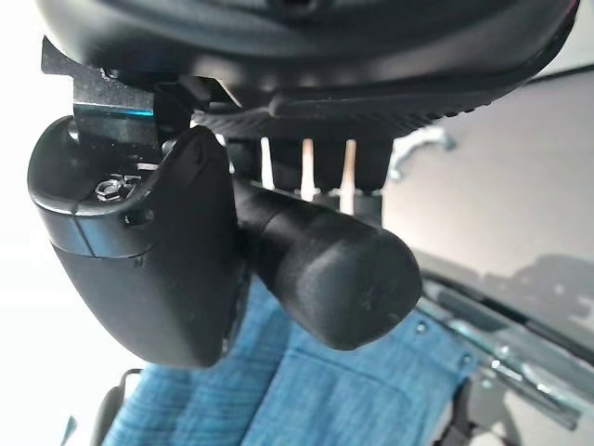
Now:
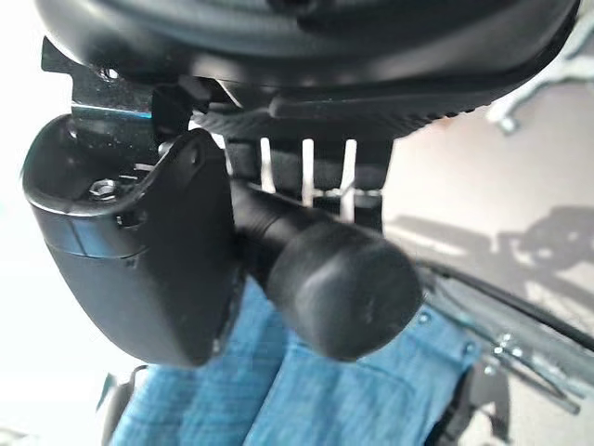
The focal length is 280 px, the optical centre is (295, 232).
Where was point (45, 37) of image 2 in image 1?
on the gripper
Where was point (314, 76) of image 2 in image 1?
on the gripper
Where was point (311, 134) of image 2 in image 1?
on the gripper
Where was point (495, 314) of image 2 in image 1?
hidden
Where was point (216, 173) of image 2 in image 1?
on the gripper
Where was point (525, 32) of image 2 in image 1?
on the gripper
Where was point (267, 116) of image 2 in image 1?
on the gripper
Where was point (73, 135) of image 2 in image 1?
on the gripper
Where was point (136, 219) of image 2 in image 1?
on the gripper
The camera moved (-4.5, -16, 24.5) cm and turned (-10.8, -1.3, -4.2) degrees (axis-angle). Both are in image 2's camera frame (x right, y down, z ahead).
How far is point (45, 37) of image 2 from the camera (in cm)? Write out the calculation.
Same point in image 1: it moves with the camera, so can't triangulate
Estimated depth ≈ 4.9 cm
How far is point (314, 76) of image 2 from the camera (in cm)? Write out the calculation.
Same point in image 1: it moves with the camera, so can't triangulate
Estimated depth ≈ 5.0 cm
